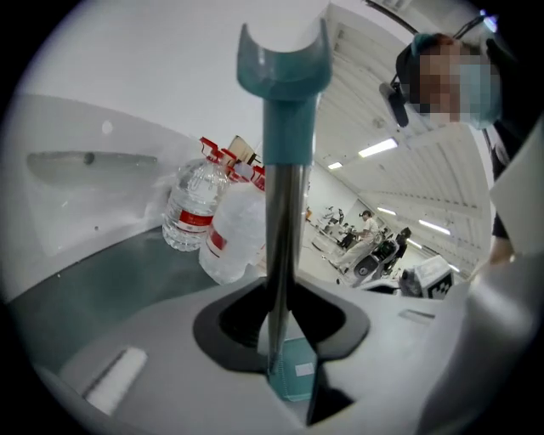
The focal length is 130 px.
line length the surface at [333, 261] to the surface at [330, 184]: 365 cm
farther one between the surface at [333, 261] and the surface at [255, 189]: The surface at [333, 261]
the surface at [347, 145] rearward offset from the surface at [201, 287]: 271 cm
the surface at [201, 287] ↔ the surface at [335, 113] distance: 369 cm
